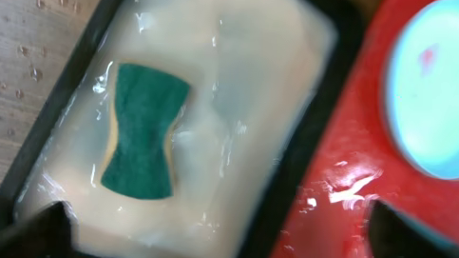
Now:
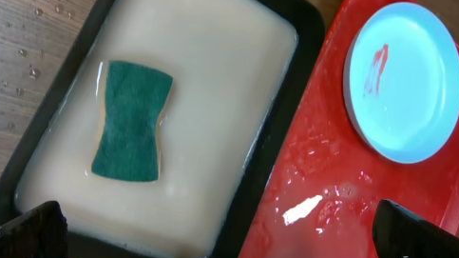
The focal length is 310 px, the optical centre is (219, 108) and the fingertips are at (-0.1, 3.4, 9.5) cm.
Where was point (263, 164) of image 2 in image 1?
[290, 177]
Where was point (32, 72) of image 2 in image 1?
[34, 73]
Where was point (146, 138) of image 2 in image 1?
[157, 151]
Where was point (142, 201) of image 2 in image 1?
[154, 219]
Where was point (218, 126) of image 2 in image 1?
[239, 136]
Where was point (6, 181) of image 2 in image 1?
[5, 192]
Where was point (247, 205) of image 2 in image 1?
[270, 223]
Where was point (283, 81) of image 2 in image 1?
[315, 85]
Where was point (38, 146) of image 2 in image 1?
[40, 154]
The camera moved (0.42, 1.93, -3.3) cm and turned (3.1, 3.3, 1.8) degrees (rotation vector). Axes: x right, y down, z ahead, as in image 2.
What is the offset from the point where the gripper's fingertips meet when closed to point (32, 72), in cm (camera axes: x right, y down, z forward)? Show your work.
In image 1: (34, 73)
Lens distortion: small
Without the rotation = (34, 73) rotated by (-3.1, -3.3, -1.8) degrees = (9, 95)
Shift in x = 9 - 32 = -23 px
Pixels from centre = 9 - 219 = -210 px
Depth = (focal length × move right - pixels from centre × move ahead) / shift = (310 × 0.42 - (-210) × (-3.3)) / (-23) = (130.2 - 693) / (-23) = -562.8 / (-23) = 24.5 cm
Right of the camera ≈ -15.0 cm
Down from the camera ≈ -2.8 cm
Offset = (right, down, depth) - fingertips = (-15.0, -2.8, 24.5) - (-0.1, 3.4, 9.5) = (-14.9, -6.2, 15.0) cm
Between the fingers? no
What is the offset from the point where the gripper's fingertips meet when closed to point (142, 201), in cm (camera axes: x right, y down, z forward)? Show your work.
In image 1: (154, 219)
Lens distortion: small
Without the rotation = (154, 219) rotated by (-3.1, -3.3, -1.8) degrees = (137, 242)
Shift in y = 242 - 201 = 41 px
Pixels from centre = 242 - 108 = 134 px
Depth = (focal length × move down - pixels from centre × move ahead) / shift = (310 × 1.93 - 134 × (-3.3)) / 41 = (598.3 - (-442.2)) / 41 = 1040.5 / 41 = 25.4 cm
Right of the camera = (x - centre x) × depth / focal length = (142 - 219) × 25.4 / 310 = -6.3 cm
Down from the camera = (y - centre y) × depth / focal length = (201 - 108) × 25.4 / 310 = 7.6 cm
Offset = (right, down, depth) - fingertips = (-6.3, 7.6, 25.4) - (-0.1, 3.4, 9.5) = (-6.2, 4.2, 15.9) cm
Between the fingers? no
